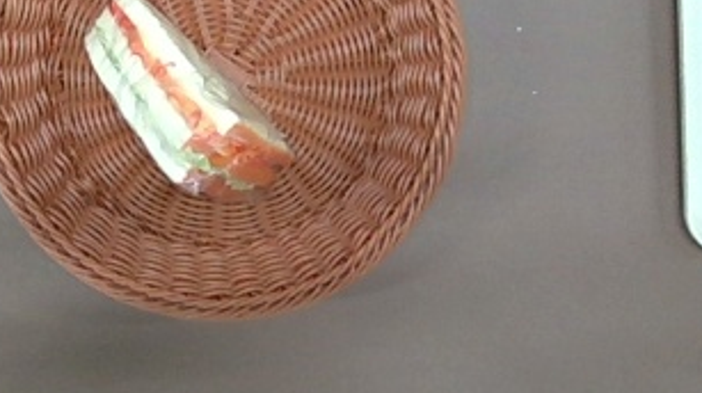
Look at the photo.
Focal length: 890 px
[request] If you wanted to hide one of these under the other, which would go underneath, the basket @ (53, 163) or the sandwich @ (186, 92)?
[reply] the sandwich
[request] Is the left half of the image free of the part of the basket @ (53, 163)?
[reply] no
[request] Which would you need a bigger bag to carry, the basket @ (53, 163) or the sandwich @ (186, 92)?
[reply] the basket
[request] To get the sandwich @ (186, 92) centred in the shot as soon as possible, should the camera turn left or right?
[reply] left
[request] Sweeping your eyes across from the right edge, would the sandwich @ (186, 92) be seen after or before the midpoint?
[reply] after
